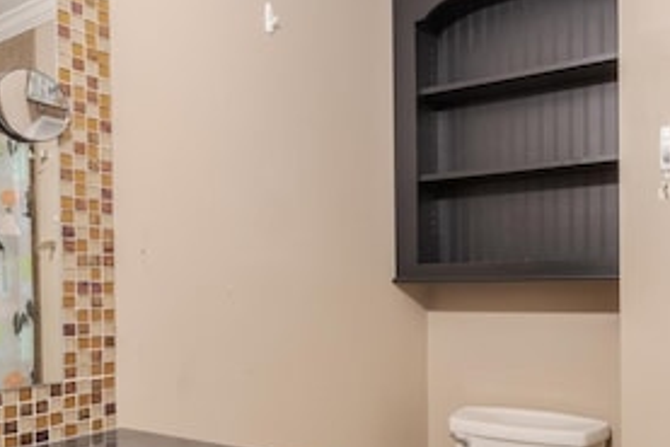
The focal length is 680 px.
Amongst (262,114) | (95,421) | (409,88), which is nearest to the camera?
(95,421)

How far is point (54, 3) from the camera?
1.45 meters

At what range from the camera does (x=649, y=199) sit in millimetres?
1463

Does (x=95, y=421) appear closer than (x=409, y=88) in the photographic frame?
Yes

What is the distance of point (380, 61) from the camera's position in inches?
91.7

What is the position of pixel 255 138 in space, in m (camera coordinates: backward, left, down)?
(-1.84, 0.19, -0.21)

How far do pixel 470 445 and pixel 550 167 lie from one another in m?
0.88

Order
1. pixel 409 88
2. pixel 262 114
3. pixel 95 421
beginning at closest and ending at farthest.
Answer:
pixel 95 421 < pixel 262 114 < pixel 409 88

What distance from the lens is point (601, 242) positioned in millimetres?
2078

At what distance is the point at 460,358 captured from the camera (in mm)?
2324

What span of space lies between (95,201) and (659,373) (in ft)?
4.15

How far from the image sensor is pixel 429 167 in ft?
7.73

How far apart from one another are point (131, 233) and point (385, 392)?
3.42ft

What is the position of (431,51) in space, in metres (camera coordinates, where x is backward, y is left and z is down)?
(-2.43, -0.35, -0.59)

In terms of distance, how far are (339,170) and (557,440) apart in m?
1.04

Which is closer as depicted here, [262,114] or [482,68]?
[262,114]

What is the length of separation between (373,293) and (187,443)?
1.02m

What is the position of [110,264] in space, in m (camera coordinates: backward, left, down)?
(-1.49, 0.46, 0.09)

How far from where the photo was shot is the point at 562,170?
2.03m

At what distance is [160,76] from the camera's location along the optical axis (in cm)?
163

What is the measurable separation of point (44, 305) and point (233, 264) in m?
0.47

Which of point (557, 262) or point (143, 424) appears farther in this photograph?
point (557, 262)

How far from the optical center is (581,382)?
6.66 ft
